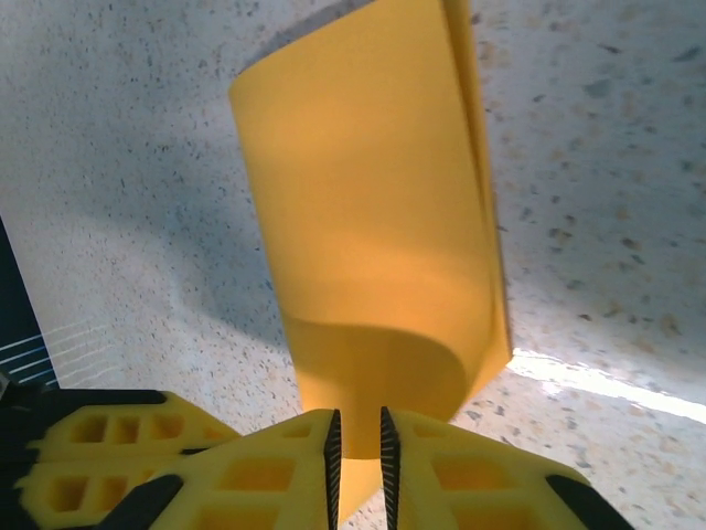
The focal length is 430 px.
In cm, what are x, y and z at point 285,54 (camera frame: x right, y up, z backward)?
(-2.2, 6.8, -13.6)

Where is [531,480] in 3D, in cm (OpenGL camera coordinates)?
(2.5, -3.0, -6.0)

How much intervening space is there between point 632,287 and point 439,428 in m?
0.055

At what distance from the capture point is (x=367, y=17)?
115mm

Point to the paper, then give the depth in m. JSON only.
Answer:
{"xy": [375, 221], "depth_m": 0.134}

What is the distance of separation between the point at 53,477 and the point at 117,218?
19.2cm

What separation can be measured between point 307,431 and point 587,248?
7.3cm

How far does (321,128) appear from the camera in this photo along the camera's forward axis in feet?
0.442

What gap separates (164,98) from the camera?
7.78 inches

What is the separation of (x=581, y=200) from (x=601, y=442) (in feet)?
0.204

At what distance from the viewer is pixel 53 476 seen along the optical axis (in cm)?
12.3

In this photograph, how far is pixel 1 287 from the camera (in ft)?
1.849

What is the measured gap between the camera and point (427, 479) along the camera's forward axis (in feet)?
0.201

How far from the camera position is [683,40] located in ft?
0.253

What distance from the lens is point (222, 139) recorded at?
178mm

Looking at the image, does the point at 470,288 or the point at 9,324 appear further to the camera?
the point at 9,324

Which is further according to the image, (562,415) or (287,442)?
(562,415)

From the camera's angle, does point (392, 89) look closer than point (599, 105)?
No
